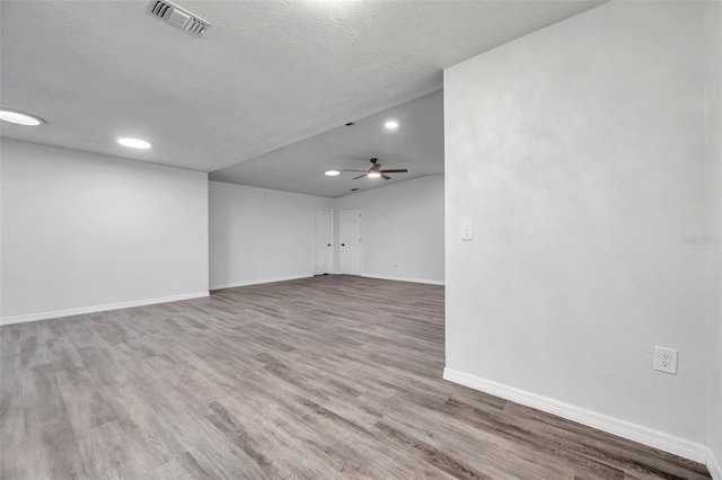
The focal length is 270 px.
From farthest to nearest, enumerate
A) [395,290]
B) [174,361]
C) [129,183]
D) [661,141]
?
[395,290], [129,183], [174,361], [661,141]

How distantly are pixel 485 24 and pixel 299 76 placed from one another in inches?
55.5

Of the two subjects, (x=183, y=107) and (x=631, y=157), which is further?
(x=183, y=107)

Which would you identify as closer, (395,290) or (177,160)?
(177,160)

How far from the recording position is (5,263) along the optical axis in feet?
12.0

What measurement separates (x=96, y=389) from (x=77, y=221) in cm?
343

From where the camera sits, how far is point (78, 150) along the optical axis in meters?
4.14

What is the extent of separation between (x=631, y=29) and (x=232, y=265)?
7.32m

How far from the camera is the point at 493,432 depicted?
5.15 ft

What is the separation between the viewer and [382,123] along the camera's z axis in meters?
3.71

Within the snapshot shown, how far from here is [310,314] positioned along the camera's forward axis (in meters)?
4.14

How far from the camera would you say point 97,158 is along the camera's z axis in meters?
4.35

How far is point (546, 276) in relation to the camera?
1737 millimetres

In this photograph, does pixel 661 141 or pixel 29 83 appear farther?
pixel 29 83

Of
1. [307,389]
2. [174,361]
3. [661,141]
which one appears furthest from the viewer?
[174,361]

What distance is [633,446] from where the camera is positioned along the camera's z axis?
1447mm

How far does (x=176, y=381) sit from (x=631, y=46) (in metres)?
3.74

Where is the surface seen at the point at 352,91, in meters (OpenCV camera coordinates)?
(-0.08, -1.37, 2.52)

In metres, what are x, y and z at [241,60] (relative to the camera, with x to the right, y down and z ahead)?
(-0.89, -1.35, 2.04)

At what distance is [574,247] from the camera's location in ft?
5.41

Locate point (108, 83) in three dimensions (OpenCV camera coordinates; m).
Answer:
(-2.15, -1.33, 2.32)

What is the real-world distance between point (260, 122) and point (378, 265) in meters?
5.75

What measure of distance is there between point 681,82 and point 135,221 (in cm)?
645
